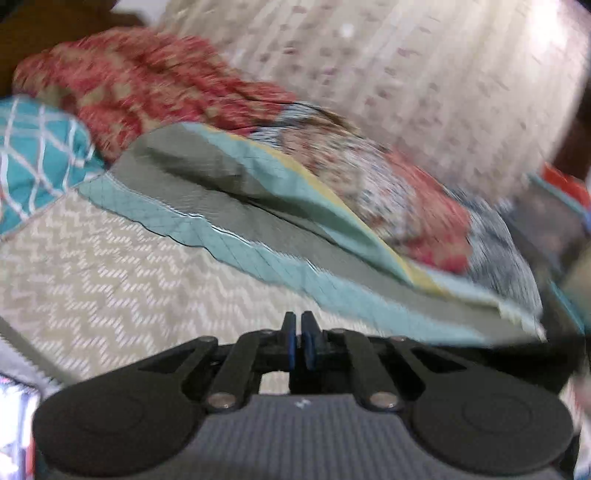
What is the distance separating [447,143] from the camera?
1.153m

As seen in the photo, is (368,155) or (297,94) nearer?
(368,155)

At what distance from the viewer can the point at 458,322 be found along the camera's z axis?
0.531 meters

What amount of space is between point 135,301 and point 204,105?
600 mm

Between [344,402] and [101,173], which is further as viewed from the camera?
[101,173]

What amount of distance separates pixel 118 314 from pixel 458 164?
4.908 ft

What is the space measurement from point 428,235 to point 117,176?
71.7cm

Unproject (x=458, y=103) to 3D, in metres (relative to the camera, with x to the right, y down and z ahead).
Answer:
(0.751, -0.719, 1.020)

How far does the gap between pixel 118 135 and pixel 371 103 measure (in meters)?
1.014

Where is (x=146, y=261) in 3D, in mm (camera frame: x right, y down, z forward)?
(-214, 12, 333)

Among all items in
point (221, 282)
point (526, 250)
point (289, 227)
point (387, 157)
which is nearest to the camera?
point (221, 282)

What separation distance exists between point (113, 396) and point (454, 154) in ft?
4.913

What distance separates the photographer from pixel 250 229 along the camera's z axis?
1.659 feet

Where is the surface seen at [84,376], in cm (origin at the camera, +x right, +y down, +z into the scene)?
(-20.5, 11.6, 17.8)

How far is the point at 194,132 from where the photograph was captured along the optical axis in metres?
0.554

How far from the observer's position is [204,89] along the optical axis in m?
0.668

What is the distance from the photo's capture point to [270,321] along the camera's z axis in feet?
1.133

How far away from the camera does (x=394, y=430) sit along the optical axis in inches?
1.87

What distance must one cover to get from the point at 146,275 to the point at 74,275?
0.102 m

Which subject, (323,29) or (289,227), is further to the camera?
(323,29)

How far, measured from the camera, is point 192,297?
31.7cm

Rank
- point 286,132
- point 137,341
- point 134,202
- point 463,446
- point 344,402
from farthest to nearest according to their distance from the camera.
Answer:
point 286,132 > point 134,202 > point 137,341 > point 344,402 > point 463,446

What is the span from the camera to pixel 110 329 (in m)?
0.232
